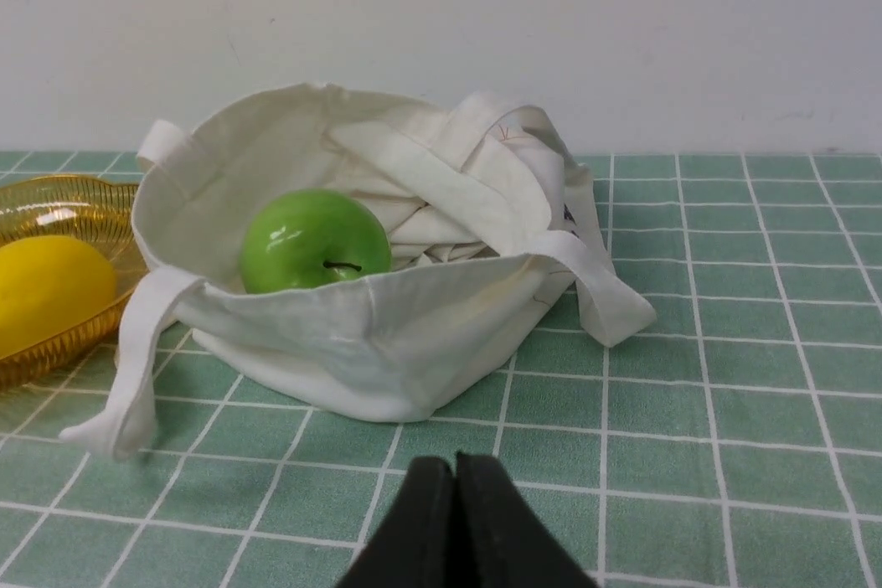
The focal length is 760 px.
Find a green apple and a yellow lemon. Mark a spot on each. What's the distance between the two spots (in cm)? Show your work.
Green apple: pixel (316, 241), depth ≈ 39.0 cm
Yellow lemon: pixel (32, 291), depth ≈ 40.5 cm
Difference in the image plane ≈ 15.4 cm
Depth difference = 40.5 − 39.0 = 1.5 cm
Total distance = √(difference in the image plane² + depth difference²) = √(15.4² + 1.5²) = 15.5 cm
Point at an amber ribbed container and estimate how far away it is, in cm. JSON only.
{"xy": [35, 196], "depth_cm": 56.1}
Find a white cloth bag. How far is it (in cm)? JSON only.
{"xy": [380, 343], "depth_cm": 31.3}
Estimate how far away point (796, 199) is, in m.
0.530
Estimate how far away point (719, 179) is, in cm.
56.4
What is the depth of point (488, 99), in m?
0.435
